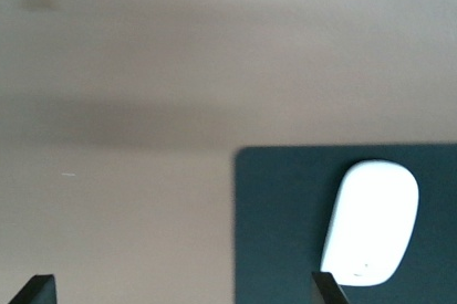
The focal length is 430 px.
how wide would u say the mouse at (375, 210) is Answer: 6.1 cm.
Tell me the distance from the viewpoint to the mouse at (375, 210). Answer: 31.4 cm.
